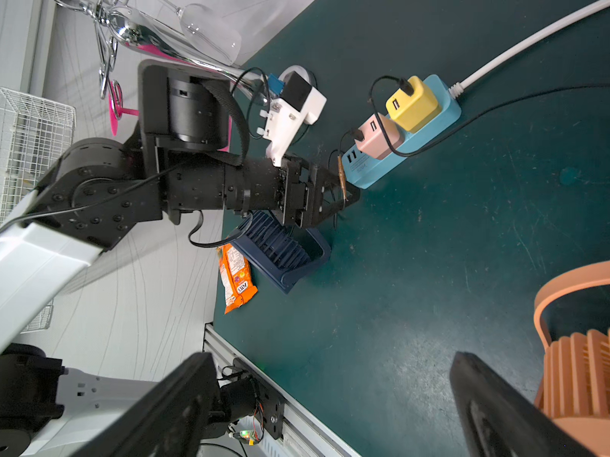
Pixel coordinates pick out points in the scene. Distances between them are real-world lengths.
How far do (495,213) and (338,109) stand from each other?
0.29 m

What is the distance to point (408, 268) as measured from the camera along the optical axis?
0.31m

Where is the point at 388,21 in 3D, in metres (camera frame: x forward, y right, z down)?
(0.374, 0.126, -0.291)

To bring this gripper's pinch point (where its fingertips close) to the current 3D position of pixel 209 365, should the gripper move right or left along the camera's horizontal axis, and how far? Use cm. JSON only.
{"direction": "left", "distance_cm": 4.3}

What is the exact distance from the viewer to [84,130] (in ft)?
1.91

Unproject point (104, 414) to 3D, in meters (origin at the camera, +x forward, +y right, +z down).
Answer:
(0.330, -0.241, 0.211)

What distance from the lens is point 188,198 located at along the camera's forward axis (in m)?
0.25

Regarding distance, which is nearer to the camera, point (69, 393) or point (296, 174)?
point (296, 174)

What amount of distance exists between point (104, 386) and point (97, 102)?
1.795ft

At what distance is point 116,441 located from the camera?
68 mm

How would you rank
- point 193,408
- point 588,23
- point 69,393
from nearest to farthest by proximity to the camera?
point 193,408 → point 588,23 → point 69,393

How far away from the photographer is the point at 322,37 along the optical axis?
48.6 cm

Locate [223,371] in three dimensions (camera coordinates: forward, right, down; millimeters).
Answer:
(620, -188, 313)

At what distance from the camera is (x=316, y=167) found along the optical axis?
0.27 m

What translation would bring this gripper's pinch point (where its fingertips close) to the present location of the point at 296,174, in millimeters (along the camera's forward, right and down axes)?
(174, -15, -103)

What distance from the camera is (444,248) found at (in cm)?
28.1

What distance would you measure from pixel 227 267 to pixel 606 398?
1.960ft

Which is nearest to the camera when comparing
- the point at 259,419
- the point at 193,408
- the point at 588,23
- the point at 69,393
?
the point at 193,408

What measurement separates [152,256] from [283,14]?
0.62 meters

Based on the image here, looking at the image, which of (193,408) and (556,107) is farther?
(556,107)

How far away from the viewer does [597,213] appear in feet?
0.63

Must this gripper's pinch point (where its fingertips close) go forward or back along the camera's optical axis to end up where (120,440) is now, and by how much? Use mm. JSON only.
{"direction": "back", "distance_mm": 27}

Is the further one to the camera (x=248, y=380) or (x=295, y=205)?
(x=248, y=380)

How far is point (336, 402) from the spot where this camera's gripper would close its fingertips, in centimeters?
33.8

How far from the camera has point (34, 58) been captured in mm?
532

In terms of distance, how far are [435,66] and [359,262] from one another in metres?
0.26

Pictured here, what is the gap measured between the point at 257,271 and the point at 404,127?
408mm
